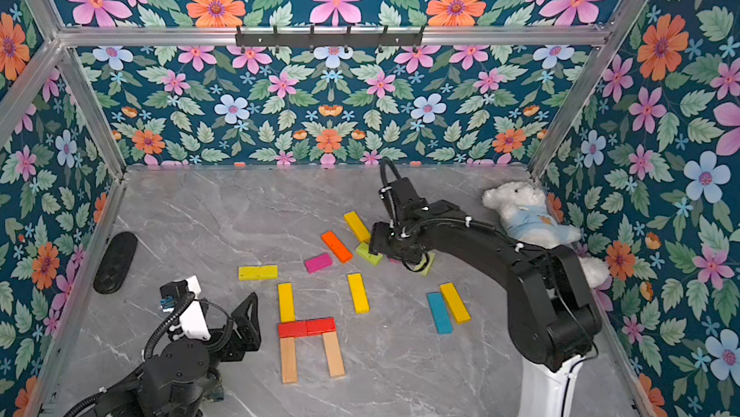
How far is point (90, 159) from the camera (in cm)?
114.0
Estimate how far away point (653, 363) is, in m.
0.87
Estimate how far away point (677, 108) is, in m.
0.80
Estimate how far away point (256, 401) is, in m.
0.85
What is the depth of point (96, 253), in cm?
109.6
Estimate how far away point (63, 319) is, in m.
1.00
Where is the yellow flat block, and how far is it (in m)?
(270, 272), 1.010 m
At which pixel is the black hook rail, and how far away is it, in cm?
(349, 39), 93.8 cm
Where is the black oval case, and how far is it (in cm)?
(117, 259), 100.6 cm
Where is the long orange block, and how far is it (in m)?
(328, 237), 1.074 m
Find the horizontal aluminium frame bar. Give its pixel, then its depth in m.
(64, 36), 0.951 m
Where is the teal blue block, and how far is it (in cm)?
(443, 322), 94.0 cm
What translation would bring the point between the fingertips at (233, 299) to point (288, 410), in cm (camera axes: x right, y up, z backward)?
8.5, -23.4, -11.7
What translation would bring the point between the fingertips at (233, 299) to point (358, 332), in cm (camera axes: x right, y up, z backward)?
22.9, -11.2, -21.1
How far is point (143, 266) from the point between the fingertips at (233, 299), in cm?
41.1
